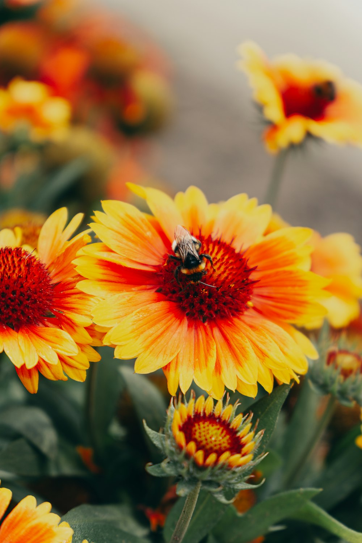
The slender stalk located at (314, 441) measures 0.3 cm across.
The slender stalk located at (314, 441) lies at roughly 24.1 cm from the camera.
